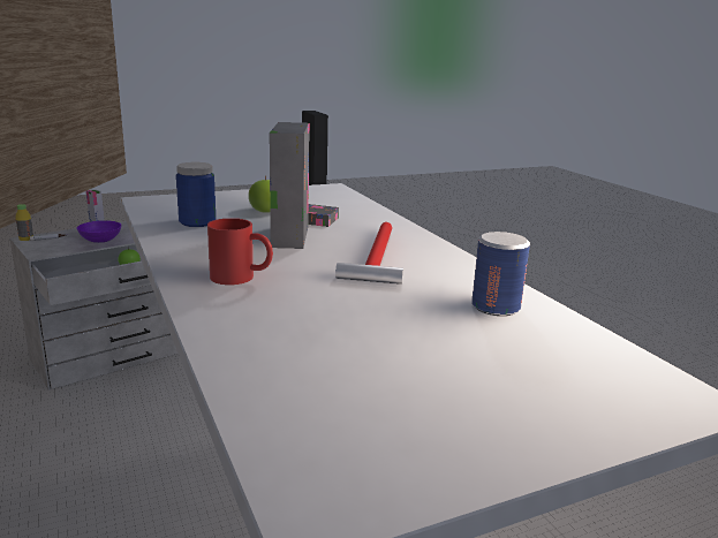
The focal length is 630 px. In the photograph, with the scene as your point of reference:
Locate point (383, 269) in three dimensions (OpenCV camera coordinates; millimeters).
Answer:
(39, 0, 1028)

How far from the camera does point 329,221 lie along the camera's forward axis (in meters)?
1.323

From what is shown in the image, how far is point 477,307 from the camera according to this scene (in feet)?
3.086

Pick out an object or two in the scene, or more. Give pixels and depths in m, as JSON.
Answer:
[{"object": "mug", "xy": [234, 251], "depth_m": 0.987}, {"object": "hammer", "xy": [372, 263], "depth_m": 1.050}, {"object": "box", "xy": [323, 214], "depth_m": 1.319}]

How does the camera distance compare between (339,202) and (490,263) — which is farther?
(339,202)

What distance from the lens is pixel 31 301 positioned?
2.320 metres

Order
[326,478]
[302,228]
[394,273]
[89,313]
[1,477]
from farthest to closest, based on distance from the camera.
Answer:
[89,313]
[1,477]
[302,228]
[394,273]
[326,478]

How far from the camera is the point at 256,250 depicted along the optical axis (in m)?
1.166

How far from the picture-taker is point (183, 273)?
104.3 centimetres

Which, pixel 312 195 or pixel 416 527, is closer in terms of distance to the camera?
pixel 416 527

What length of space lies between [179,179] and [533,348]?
2.552 ft

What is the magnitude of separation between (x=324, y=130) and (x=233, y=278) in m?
1.933

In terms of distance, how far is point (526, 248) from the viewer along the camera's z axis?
900 millimetres

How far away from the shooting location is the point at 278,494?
55.4 centimetres

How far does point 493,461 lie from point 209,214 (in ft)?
2.819

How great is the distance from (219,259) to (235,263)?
0.026 metres

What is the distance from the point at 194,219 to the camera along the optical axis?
127.6 cm

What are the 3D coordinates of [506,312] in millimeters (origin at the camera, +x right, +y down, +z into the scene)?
(217, 64, 925)
